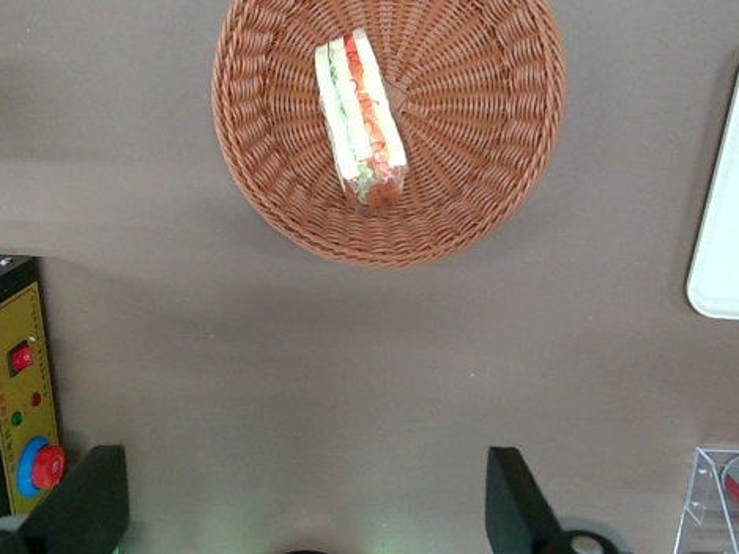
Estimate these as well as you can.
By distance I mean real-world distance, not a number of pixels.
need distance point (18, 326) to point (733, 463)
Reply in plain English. Straight line: 75.0 centimeters.
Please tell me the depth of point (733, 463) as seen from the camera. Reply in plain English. About 67.0 centimeters.
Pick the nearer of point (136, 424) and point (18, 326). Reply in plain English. Pretty sure it's point (18, 326).
